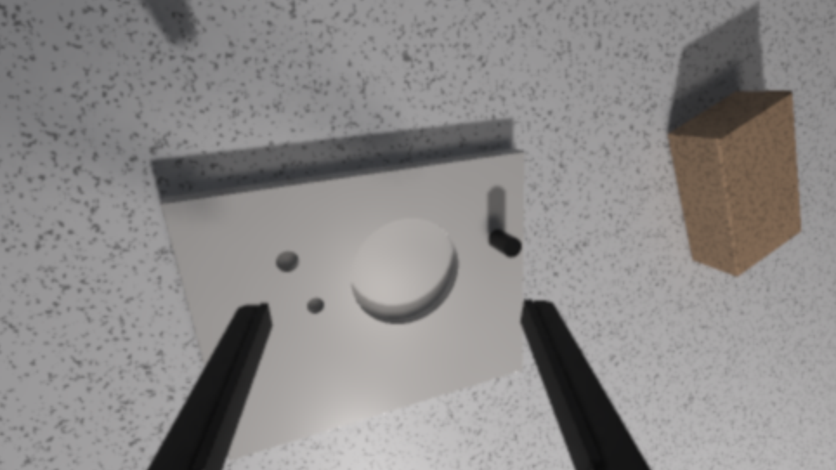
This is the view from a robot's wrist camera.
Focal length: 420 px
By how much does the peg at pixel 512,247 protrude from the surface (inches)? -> 0.4 inches.
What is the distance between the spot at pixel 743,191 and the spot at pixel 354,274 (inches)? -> 6.5 inches.
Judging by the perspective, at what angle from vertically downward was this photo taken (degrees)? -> 27°.
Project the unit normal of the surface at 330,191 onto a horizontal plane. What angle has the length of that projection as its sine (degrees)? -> 0°.
